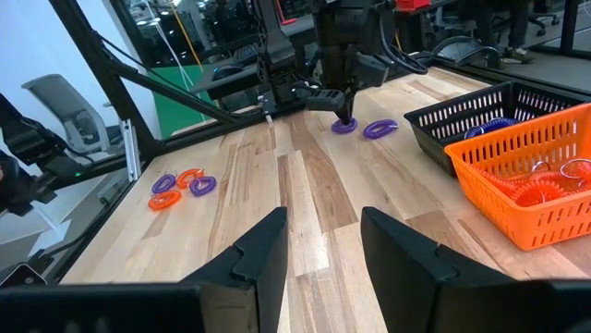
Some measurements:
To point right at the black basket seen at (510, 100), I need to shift 0.27 m to the right and 0.00 m up.
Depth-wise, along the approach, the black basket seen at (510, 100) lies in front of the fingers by 0.31 m.
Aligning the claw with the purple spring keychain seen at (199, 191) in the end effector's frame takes 0.18 m to the left and 0.16 m down.
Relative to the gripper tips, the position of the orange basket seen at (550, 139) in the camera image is higher.
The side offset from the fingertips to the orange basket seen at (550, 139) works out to 0.24 m to the right.
